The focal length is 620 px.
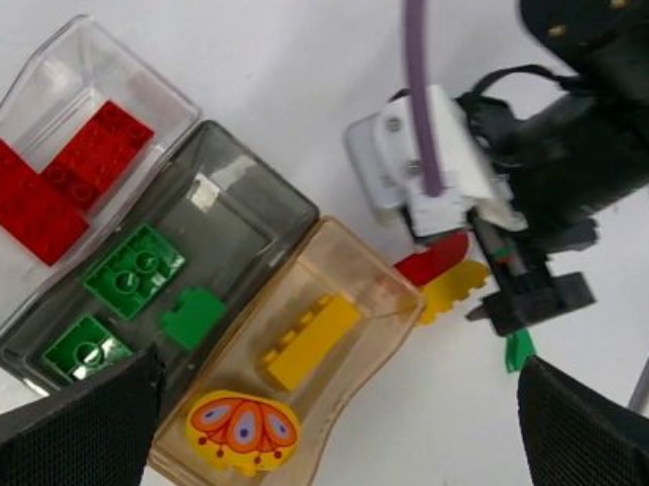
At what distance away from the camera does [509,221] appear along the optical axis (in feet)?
0.89

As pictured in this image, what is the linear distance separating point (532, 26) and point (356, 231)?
0.743ft

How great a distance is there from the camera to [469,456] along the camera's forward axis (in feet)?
1.36

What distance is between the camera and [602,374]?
0.47 meters

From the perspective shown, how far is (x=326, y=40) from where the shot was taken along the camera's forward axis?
0.45 metres

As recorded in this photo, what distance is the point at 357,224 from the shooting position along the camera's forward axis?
1.402 feet

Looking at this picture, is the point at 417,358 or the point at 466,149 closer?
the point at 466,149

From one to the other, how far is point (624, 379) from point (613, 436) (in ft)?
1.45

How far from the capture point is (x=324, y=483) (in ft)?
1.24

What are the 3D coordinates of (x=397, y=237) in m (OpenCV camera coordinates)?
(0.051, -0.003, 0.435)

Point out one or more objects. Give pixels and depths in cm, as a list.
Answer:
- yellow brick [308, 338]: 36.0 cm
- smoky grey tray [240, 202]: 39.5 cm
- amber tray [332, 366]: 39.6 cm

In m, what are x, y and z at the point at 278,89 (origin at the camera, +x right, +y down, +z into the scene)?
(-0.030, -0.104, 0.430)

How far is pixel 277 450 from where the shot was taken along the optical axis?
1.110 feet

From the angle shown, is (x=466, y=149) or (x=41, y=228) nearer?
(x=466, y=149)

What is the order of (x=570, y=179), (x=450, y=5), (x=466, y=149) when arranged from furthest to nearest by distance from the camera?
(x=450, y=5) → (x=570, y=179) → (x=466, y=149)

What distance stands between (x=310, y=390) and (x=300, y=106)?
0.19m

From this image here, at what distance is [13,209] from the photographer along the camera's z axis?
319mm

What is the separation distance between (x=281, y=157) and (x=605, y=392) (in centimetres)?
30.8
